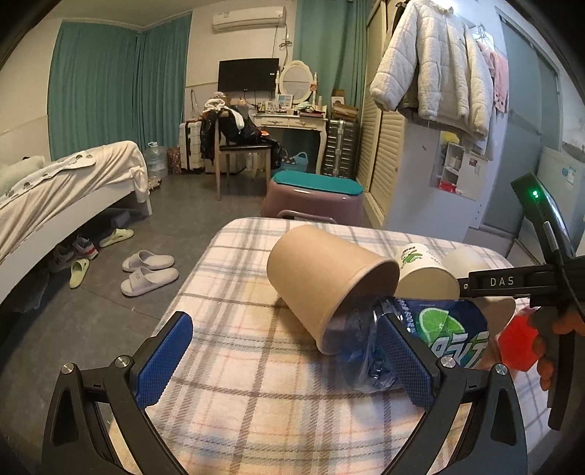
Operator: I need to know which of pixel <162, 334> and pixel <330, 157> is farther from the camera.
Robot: pixel <330, 157>
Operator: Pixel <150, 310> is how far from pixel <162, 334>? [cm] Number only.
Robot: 88.8
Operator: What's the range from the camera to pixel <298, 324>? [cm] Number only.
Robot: 19.6
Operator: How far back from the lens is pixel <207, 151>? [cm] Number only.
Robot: 159.7
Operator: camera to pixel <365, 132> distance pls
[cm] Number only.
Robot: 195.7
